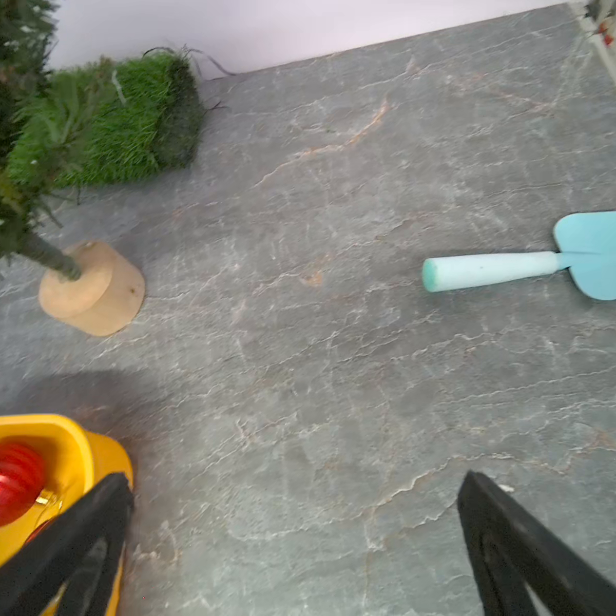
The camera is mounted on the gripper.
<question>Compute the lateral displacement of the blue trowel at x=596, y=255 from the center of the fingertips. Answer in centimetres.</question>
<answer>23.6 cm to the right.</answer>
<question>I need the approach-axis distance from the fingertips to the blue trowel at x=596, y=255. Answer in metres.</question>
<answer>Roughly 0.196 m.</answer>
